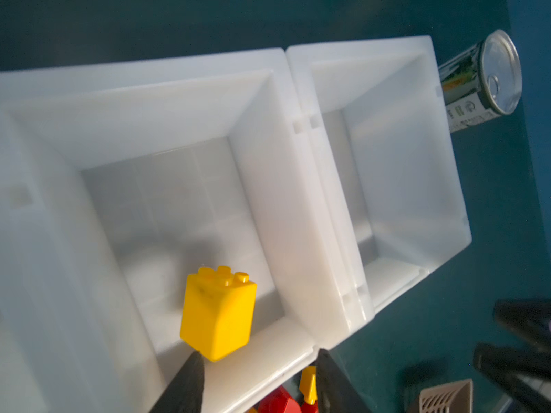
### In the camera view, does sliding the tilted yellow lego seen at [218, 314] away from the can seen at [480, 78] mean moving it left or right?
left

### For a vector drawn from the can seen at [480, 78] to the tilted yellow lego seen at [218, 314] in image coordinates, does its horizontal component point left or right?
left

### Leaving out the nearer of the tilted yellow lego seen at [218, 314] and the can seen at [480, 78] to the camera, is the can seen at [480, 78] the one left?
yes

